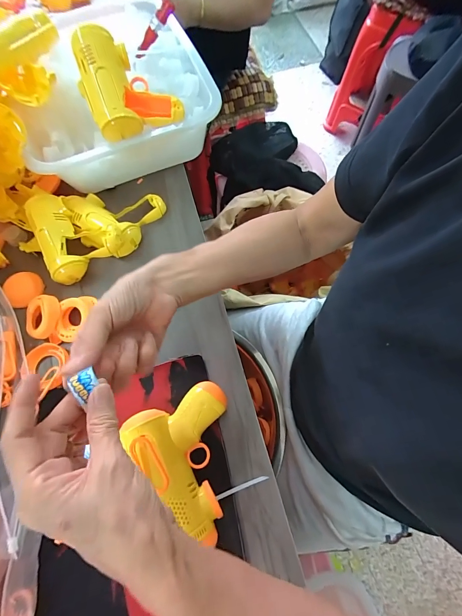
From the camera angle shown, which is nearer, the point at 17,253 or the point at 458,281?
the point at 458,281

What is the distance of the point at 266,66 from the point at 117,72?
1647 mm

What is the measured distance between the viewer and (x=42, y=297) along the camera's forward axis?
0.383 meters

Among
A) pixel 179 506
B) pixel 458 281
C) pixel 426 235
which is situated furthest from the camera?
pixel 179 506

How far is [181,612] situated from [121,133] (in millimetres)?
490

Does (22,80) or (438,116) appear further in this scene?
(22,80)

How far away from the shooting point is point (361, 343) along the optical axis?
0.784 feet

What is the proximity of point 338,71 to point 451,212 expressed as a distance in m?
1.741

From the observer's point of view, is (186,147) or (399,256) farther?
(186,147)

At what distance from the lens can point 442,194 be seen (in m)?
0.182

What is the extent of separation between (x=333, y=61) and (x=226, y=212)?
1.440 m

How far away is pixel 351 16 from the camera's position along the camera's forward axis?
131.6 centimetres

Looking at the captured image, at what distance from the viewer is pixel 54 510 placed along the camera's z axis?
0.540ft

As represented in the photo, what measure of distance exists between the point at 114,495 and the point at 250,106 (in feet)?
3.553

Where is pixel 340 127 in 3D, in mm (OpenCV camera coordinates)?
(523, -860, 1373)

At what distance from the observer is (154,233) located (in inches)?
17.85

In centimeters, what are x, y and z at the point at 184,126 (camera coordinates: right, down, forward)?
(-6.5, -25.5, 40.5)

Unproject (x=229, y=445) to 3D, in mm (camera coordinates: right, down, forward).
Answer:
(-1, 157, 328)

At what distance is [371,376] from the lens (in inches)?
9.10

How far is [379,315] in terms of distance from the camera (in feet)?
0.716

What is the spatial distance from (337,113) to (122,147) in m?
1.306

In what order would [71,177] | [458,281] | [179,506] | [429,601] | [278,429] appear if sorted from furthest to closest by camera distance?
[429,601], [278,429], [71,177], [179,506], [458,281]

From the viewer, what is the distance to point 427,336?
0.601ft
